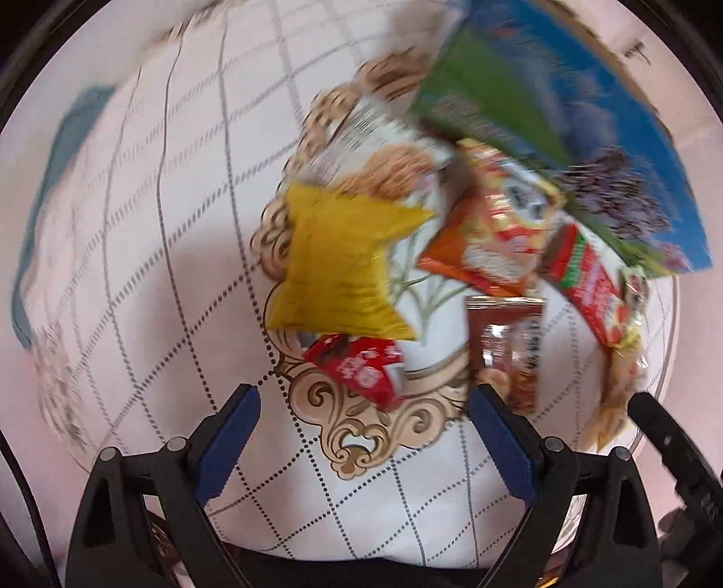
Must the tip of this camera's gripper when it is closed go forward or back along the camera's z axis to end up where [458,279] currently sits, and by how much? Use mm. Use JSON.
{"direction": "forward", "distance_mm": 35}

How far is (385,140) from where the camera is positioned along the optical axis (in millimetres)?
154

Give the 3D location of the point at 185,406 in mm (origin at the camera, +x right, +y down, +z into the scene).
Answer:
(-134, 76, 169)

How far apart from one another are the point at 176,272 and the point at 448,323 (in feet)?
0.613

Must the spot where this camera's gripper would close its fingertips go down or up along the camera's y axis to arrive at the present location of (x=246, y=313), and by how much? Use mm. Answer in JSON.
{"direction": "up", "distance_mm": 30}

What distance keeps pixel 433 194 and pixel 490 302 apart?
78 millimetres

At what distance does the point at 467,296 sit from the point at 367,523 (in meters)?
0.214

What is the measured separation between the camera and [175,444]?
6.1 cm

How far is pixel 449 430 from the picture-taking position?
0.604 ft

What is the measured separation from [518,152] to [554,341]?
0.134 m

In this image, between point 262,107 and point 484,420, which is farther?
point 262,107

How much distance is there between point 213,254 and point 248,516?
0.706 ft

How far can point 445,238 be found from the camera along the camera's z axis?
0.161 m

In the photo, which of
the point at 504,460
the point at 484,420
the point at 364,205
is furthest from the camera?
the point at 364,205

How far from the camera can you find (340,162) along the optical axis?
6.15 inches

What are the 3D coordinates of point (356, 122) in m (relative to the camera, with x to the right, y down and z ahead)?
(-0.004, -0.123, 0.156)

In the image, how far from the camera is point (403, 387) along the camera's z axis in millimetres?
164

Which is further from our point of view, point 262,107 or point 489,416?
point 262,107

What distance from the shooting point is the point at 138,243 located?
0.508 ft

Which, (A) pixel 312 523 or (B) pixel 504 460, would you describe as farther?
(A) pixel 312 523

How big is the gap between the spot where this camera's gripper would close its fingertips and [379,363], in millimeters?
29

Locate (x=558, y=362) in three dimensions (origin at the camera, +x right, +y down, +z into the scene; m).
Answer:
(0.148, 0.042, 0.168)

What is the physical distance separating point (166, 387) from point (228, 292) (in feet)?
0.302

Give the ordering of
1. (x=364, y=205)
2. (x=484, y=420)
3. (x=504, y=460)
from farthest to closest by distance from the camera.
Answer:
(x=364, y=205), (x=484, y=420), (x=504, y=460)

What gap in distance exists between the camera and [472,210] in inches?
5.98

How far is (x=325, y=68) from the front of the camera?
156 mm

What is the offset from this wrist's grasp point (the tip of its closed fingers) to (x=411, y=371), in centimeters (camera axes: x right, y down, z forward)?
(3.1, 0.5, 3.5)
